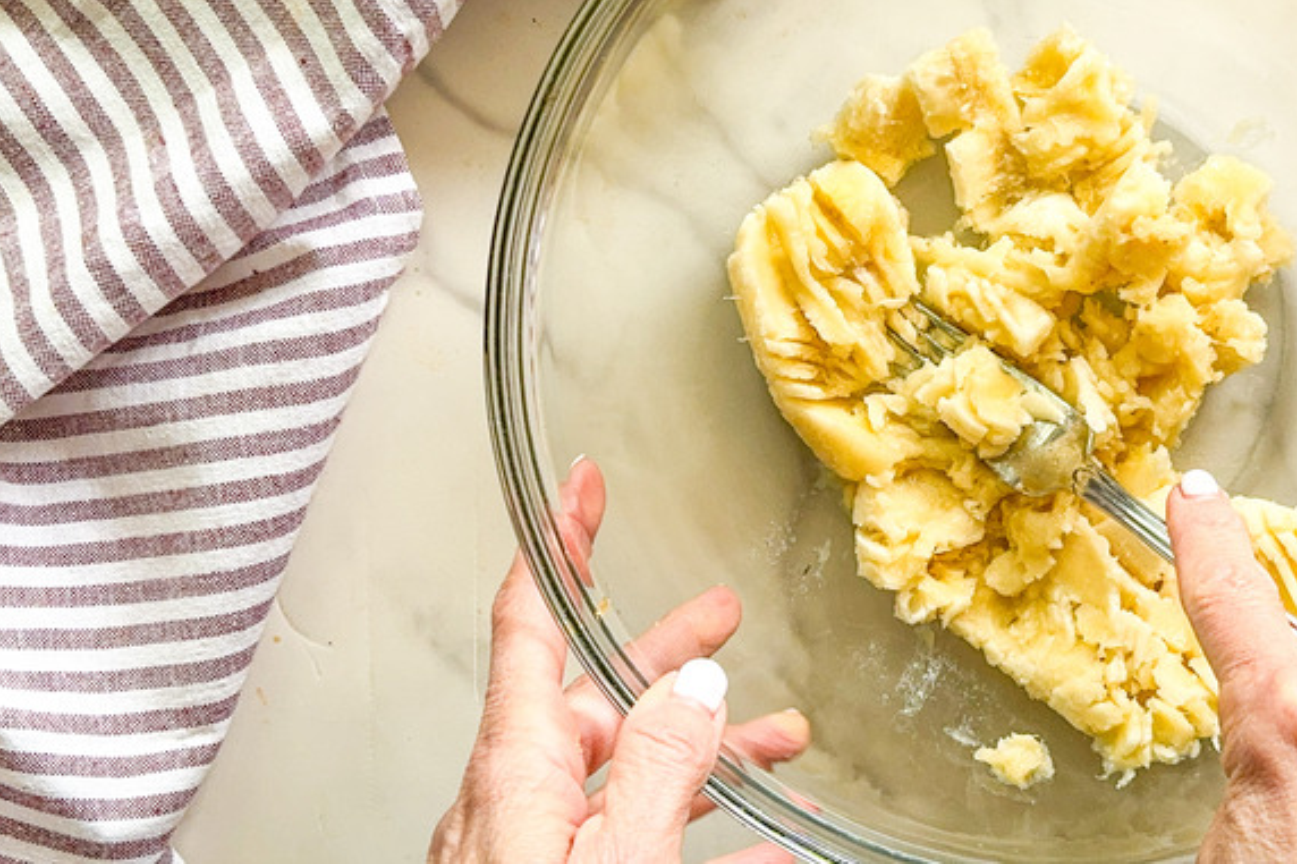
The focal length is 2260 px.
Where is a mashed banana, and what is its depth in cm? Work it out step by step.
Pixel: (1055, 316)
Edges: (926, 57), (1143, 765)
Size in pixels = √((1143 − 926)² + (765 − 57)²) = 741 px
Real size ≈ 17.5 cm
Depth = focal length × real size ÷ size in pixels = 2260 × 17.5 ÷ 741 = 53.4 cm
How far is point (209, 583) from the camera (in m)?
0.561
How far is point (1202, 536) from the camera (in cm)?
48.0
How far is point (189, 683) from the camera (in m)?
0.565
